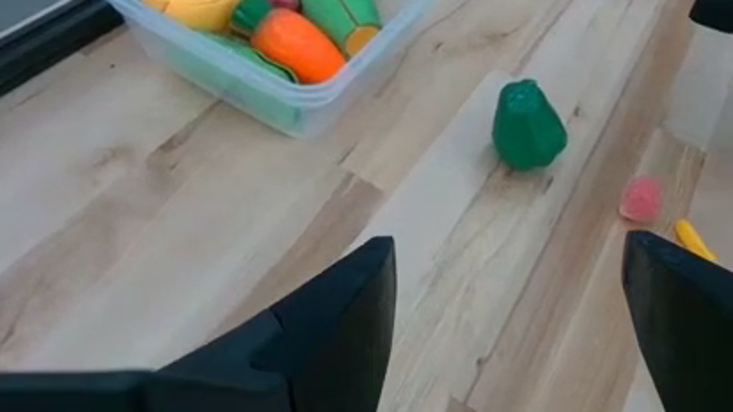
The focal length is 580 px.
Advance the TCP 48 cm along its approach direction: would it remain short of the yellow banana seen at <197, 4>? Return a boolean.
false
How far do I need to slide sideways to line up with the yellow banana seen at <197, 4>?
left 17.9 cm
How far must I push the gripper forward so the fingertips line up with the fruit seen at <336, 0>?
around 30.9 cm
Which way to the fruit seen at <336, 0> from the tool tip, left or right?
left
